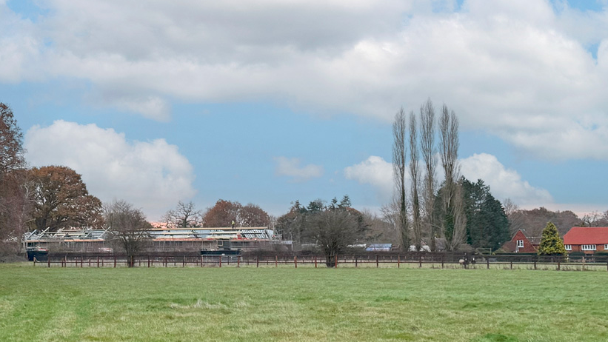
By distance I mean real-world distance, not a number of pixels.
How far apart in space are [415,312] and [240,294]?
7.59 meters

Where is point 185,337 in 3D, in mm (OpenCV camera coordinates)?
(-2031, 2854, 13161)

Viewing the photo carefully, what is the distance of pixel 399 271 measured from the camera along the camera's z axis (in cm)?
4881

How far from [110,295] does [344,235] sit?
37.3 m

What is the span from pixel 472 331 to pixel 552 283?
70.4ft

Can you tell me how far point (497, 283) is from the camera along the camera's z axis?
34604 mm

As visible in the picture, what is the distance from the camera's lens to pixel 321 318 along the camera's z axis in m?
17.2

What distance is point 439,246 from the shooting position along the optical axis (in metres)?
78.2

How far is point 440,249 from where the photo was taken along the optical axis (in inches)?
3066

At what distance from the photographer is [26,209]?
69.1 m

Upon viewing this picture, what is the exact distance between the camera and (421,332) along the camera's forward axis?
14.5m

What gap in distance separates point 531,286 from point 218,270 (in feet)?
75.2

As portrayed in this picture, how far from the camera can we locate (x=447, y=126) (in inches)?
3187

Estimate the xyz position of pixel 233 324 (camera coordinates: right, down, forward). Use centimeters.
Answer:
(-143, 306, 1553)

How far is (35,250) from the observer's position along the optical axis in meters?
72.3

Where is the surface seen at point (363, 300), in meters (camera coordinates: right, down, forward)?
(1.58, 3.69, 22.97)
